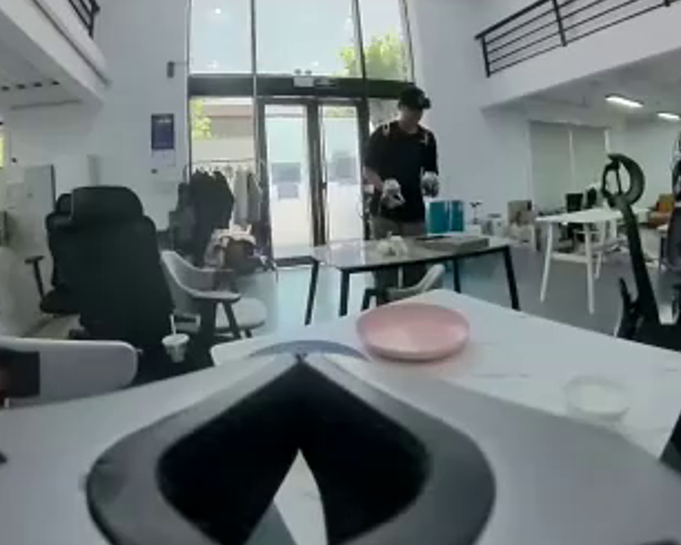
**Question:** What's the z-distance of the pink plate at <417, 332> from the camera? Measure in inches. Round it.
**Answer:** Depth: 30 in.

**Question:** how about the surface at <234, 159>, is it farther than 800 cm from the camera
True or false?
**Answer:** False

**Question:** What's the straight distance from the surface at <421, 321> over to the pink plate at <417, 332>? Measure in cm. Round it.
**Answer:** They're about 4 cm apart.

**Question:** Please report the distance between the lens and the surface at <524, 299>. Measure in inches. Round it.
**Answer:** 117 in or so.

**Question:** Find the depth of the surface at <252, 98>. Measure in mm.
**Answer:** Around 3953 mm.

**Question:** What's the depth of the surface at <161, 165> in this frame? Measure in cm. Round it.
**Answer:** That's 348 cm.

